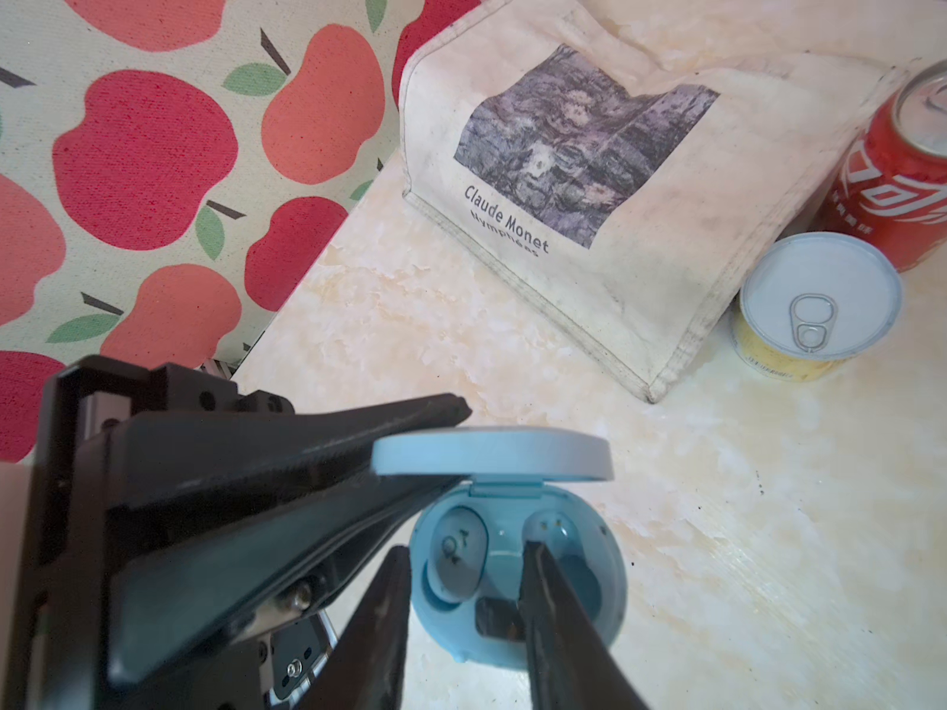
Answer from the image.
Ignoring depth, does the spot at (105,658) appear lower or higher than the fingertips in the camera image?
lower
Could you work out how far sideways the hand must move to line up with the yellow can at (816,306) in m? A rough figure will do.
right 0.21m
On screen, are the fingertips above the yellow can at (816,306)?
no
